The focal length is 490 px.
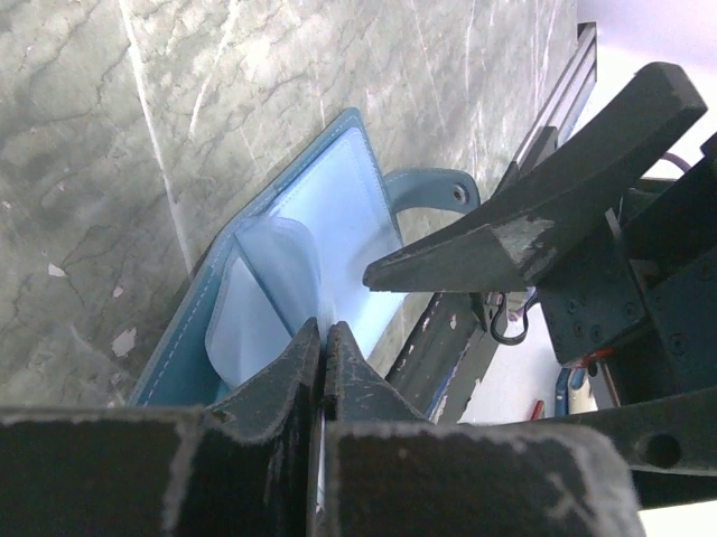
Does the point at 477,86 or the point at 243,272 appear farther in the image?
the point at 477,86

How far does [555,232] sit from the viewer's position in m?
0.173

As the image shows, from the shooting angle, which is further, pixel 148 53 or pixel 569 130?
pixel 569 130

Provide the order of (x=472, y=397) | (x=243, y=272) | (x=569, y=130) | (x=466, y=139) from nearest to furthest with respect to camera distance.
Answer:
1. (x=243, y=272)
2. (x=466, y=139)
3. (x=472, y=397)
4. (x=569, y=130)

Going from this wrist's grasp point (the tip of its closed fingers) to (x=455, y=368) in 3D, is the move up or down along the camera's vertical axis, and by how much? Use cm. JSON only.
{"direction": "down", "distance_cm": 5.2}

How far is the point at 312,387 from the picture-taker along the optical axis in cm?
9.6

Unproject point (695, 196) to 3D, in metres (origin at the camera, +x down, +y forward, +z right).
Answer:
(-0.023, 0.158, 0.109)

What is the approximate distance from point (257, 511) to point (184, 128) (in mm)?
120

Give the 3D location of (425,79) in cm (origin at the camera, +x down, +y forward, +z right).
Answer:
(-9.8, 25.3, 3.5)

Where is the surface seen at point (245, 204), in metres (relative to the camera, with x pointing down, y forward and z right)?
(-0.022, 0.166, -0.039)

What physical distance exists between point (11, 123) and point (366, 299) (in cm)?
14.8

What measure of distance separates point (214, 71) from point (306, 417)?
11.6 centimetres

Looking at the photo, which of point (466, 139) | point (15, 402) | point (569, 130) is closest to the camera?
point (15, 402)

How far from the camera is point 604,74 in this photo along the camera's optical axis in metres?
0.577

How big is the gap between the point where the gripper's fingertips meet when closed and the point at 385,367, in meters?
0.124

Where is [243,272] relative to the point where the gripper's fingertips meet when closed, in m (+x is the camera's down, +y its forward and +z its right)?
(-0.017, 0.016, -0.030)

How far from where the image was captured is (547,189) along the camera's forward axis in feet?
0.519

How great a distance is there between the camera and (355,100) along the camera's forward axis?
20.8 centimetres

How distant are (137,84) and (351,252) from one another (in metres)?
0.107

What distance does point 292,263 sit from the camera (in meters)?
0.175

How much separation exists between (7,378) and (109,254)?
38 mm

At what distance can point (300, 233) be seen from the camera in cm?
18.0

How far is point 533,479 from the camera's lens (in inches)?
1.23

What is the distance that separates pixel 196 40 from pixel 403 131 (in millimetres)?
125

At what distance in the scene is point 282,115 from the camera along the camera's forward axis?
0.571ft

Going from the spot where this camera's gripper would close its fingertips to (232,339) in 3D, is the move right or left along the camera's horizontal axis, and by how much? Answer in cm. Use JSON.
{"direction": "left", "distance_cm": 3.3}

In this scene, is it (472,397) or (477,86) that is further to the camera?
(472,397)
